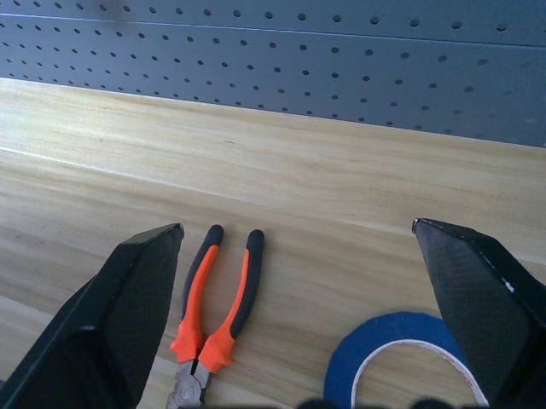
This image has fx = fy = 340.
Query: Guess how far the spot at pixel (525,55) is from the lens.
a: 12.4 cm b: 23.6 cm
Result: b
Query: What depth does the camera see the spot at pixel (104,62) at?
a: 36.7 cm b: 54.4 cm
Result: a
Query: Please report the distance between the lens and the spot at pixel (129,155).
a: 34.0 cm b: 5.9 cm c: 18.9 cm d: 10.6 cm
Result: a
